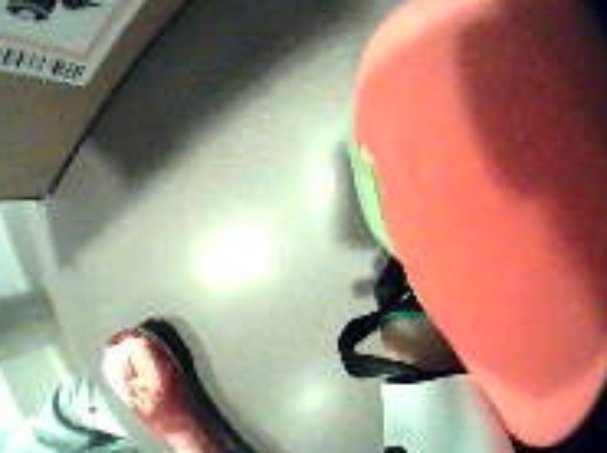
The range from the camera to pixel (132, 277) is 133 millimetres.
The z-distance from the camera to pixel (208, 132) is 105 millimetres.
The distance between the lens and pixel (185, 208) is 114 millimetres.
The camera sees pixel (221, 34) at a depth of 95 millimetres.
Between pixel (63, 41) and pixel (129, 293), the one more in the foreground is pixel (63, 41).
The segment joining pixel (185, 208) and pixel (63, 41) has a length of 108 millimetres.
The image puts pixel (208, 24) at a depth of 96 millimetres.
